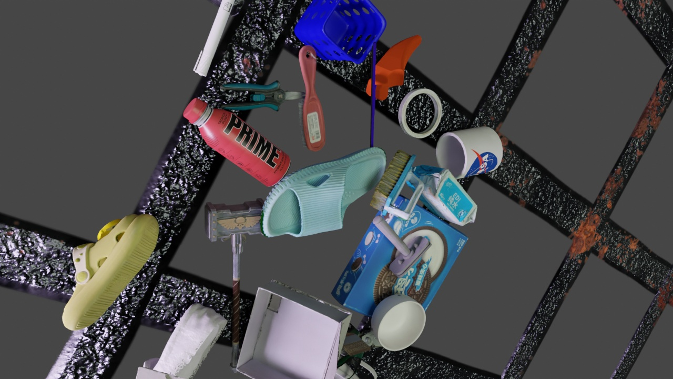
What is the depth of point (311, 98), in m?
0.776
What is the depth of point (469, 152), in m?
0.908
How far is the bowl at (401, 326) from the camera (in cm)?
91.8
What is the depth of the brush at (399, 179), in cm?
87.7
